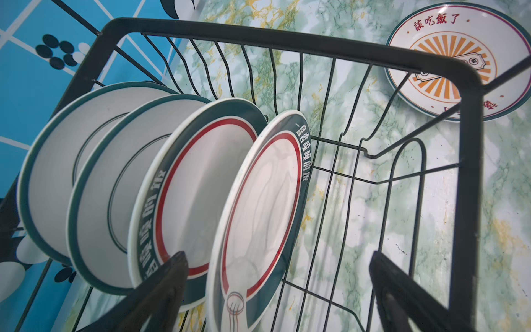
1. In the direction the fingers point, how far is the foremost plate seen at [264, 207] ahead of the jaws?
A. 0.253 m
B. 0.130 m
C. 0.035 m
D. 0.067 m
D.
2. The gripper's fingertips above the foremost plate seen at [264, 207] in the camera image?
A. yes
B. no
B.
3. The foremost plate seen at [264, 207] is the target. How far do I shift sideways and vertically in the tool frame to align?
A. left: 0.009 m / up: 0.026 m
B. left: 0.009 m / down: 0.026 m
B.
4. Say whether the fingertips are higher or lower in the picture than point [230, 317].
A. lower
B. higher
B.
